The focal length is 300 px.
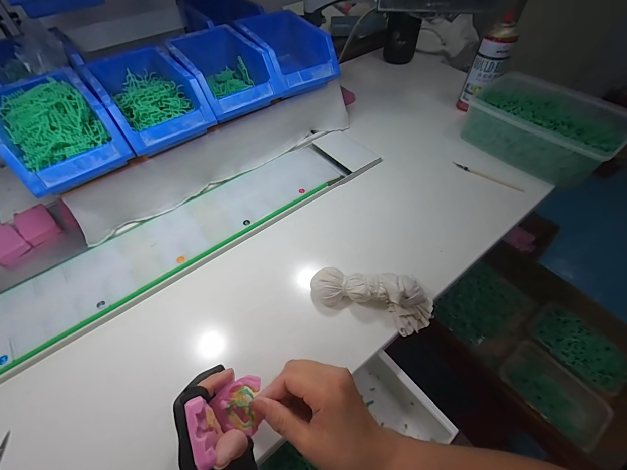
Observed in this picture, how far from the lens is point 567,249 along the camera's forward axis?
3.771 ft

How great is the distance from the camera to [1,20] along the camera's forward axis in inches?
19.22

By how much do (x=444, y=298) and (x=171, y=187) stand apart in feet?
1.927

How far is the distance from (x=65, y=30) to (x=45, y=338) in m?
0.550

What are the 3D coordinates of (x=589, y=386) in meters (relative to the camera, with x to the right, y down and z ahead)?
(0.512, 0.281, 0.555)

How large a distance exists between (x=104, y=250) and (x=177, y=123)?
0.737 ft

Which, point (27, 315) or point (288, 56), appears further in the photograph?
point (288, 56)

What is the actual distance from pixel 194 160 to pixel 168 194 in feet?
0.233

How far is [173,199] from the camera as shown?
500 millimetres

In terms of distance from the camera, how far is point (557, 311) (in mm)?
641

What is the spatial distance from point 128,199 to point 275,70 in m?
0.312

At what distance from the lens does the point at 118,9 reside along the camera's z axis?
1.895 ft

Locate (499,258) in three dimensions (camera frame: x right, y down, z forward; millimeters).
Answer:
(429, 54, 692)

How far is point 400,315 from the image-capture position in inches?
15.26

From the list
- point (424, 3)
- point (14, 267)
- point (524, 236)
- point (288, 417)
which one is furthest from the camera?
point (524, 236)

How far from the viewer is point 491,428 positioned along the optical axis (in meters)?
0.545

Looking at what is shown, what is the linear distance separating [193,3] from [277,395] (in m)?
0.769

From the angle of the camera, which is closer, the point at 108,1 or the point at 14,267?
the point at 14,267

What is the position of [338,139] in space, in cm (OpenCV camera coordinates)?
(5.5, -20.8, 64.8)

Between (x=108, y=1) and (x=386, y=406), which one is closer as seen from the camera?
(x=386, y=406)

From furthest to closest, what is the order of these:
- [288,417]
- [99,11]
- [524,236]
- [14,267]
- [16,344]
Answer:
[524,236]
[99,11]
[14,267]
[16,344]
[288,417]

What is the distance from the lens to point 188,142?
46.5cm

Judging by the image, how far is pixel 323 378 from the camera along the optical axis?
24.0cm
